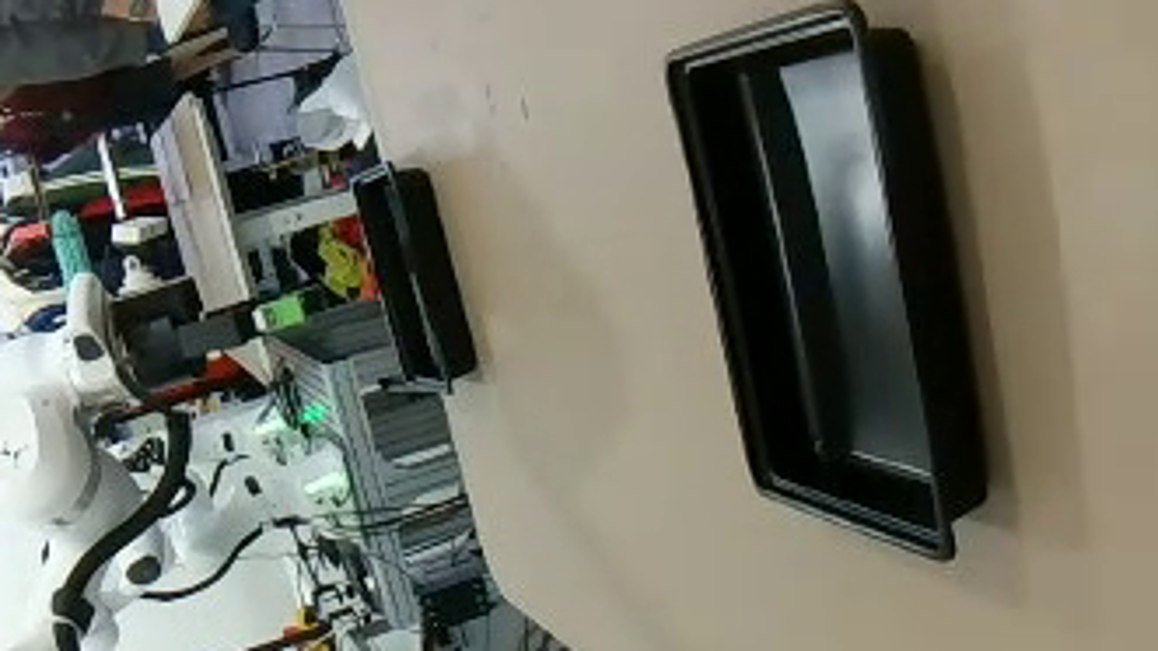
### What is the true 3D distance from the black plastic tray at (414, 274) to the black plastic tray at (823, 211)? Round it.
53 centimeters

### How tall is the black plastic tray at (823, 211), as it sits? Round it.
3 centimeters

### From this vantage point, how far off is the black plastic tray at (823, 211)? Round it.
47 centimeters

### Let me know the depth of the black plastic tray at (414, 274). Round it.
96 centimeters

